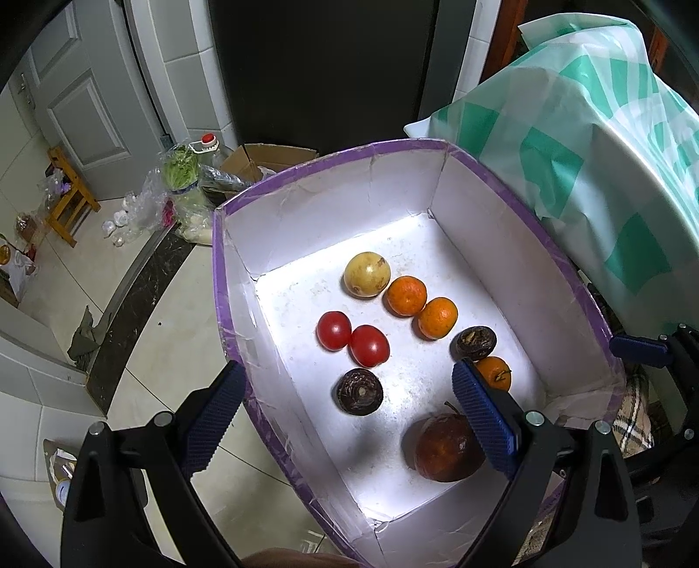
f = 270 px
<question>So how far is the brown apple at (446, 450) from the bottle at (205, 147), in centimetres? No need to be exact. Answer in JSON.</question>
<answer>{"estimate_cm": 86}</answer>
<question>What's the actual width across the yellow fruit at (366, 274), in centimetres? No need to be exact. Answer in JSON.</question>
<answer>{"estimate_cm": 4}</answer>
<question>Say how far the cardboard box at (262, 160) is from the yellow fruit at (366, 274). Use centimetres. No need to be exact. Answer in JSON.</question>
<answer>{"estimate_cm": 70}</answer>
